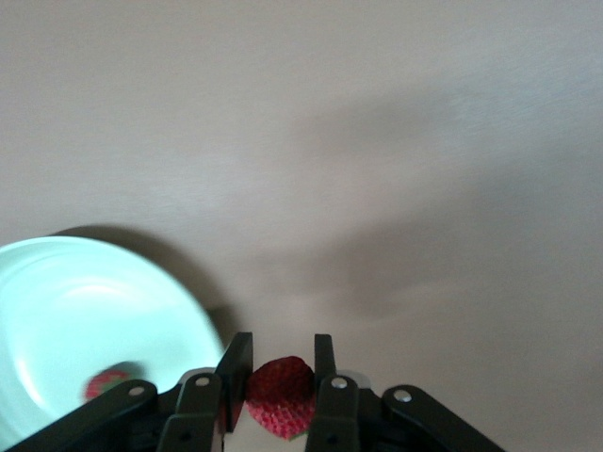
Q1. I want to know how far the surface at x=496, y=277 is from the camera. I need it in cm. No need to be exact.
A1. about 24 cm

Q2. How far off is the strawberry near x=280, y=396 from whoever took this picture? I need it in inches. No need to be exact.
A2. about 5 in

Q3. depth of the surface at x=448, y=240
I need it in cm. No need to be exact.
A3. about 24 cm

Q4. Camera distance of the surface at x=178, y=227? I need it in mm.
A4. about 242 mm

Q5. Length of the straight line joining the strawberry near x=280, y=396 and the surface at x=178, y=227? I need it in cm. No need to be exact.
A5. about 14 cm

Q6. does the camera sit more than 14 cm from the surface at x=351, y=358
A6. yes

